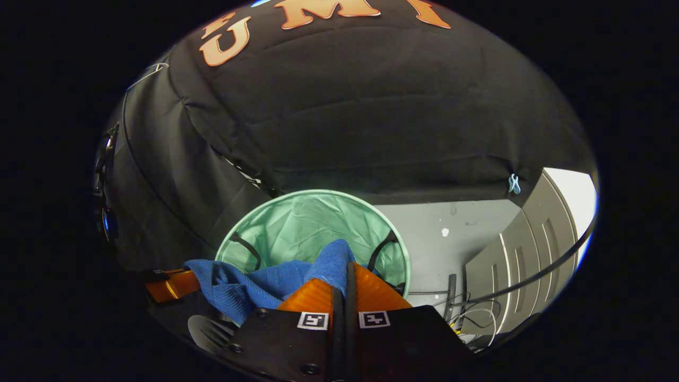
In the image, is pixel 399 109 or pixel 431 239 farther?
pixel 431 239

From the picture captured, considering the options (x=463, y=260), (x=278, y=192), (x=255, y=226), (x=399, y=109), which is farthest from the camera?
(x=278, y=192)

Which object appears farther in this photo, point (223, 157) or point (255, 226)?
point (223, 157)

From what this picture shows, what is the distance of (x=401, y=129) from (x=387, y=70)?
0.282 m

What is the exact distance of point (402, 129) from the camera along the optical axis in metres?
0.610

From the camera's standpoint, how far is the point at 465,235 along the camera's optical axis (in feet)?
2.334

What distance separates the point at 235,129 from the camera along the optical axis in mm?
721

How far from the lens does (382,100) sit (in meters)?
0.526

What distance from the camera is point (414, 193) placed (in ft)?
2.868

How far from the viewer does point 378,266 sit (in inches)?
12.99

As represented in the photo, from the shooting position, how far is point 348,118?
24.18 inches

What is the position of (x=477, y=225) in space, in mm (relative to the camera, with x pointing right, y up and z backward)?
(767, -190, -711)

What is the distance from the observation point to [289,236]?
0.453m

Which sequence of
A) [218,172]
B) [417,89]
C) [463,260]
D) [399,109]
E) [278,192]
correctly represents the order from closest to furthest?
[417,89] < [399,109] < [463,260] < [218,172] < [278,192]

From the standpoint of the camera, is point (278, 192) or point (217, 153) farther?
point (278, 192)

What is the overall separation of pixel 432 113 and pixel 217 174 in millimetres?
1081

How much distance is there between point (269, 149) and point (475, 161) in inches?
41.33

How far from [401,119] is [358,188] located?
0.472 meters

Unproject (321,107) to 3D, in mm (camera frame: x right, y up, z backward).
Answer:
(-77, 399, -591)

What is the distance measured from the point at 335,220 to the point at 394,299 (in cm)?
37.4

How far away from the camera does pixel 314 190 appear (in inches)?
15.59

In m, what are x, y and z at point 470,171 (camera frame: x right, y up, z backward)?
(0.665, 0.138, -0.676)

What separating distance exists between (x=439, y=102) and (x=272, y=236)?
0.783 metres
